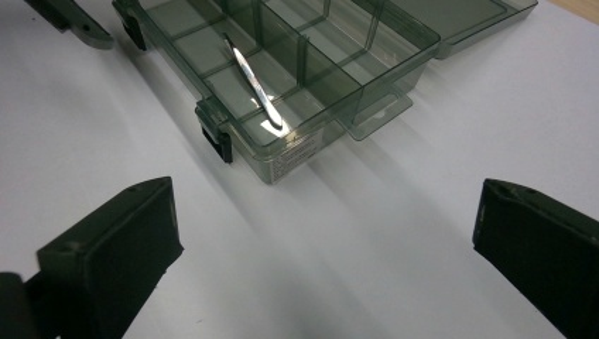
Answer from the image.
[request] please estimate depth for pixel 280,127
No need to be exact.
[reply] Roughly 19 centimetres
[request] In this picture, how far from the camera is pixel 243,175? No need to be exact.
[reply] Roughly 18 centimetres
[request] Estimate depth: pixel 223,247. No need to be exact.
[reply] Roughly 16 centimetres
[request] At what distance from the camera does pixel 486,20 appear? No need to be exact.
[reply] Roughly 25 centimetres
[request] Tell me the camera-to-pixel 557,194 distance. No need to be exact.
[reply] Roughly 18 centimetres
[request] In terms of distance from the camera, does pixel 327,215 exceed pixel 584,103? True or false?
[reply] False
